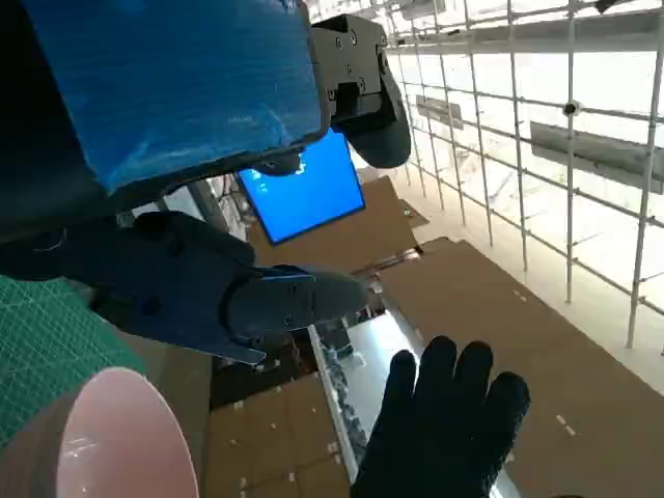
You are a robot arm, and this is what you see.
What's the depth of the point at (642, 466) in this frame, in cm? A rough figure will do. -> 203
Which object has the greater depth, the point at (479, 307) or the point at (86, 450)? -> point at (479, 307)
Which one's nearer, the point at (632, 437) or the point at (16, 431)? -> point at (16, 431)
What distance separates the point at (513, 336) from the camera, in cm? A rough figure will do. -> 291
